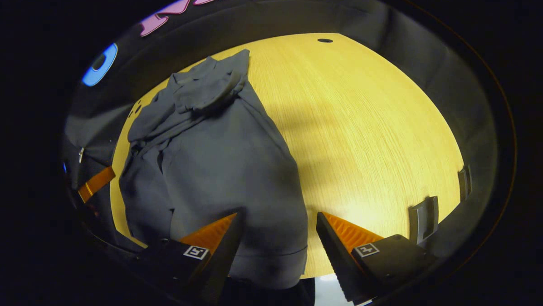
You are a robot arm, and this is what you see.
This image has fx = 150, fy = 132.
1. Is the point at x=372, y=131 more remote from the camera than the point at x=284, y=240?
Yes
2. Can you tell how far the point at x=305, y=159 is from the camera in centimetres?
18.4 centimetres
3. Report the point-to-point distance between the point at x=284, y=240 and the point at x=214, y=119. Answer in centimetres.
24.4 centimetres
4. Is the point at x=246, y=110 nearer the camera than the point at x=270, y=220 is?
No
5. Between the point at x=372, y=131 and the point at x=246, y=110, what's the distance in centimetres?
20.3 centimetres
